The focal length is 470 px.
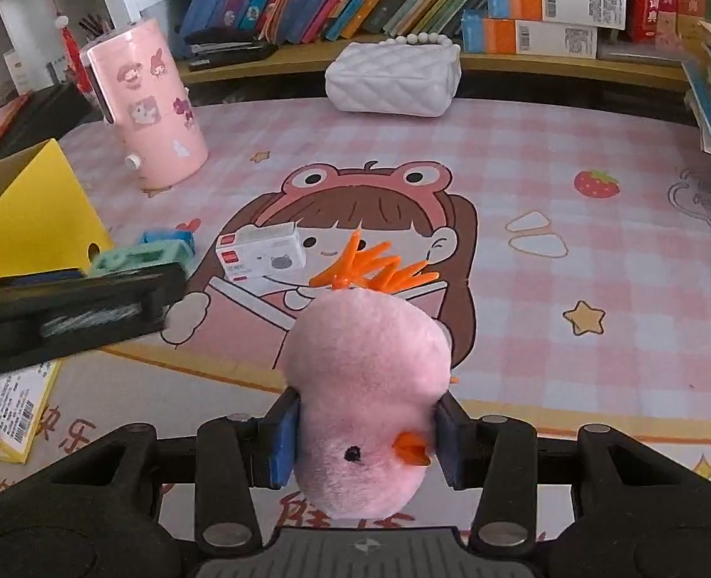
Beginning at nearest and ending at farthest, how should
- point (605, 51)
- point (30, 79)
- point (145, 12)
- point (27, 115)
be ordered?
1. point (605, 51)
2. point (145, 12)
3. point (27, 115)
4. point (30, 79)

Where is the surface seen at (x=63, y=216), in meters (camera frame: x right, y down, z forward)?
(-0.224, -0.055, 0.305)

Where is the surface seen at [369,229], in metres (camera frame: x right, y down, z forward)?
(0.010, -0.042, 0.328)

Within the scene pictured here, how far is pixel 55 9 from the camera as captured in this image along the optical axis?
71.1 centimetres

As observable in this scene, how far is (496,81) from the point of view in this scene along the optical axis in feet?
1.517

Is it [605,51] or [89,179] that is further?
[89,179]

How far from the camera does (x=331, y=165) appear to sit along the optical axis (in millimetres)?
398

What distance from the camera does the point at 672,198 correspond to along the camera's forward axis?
0.298m

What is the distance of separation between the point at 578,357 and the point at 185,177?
38.1 cm

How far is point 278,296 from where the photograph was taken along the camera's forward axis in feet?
0.982

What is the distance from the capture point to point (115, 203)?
0.431m

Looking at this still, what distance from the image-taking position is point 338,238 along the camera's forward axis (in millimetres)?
328

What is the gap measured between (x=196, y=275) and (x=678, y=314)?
1.062 ft

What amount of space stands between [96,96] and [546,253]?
39.3cm

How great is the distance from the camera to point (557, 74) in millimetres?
415

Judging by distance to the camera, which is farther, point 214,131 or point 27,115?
point 27,115

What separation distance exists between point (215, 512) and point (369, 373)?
65 millimetres

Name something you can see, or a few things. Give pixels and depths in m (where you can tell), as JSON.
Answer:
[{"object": "pink cartoon mat", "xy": [600, 260], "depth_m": 0.271}, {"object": "stapler", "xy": [142, 256]}, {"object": "pink plush duck", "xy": [369, 404], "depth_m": 0.119}, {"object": "white quilted purse", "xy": [394, 78], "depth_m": 0.397}]
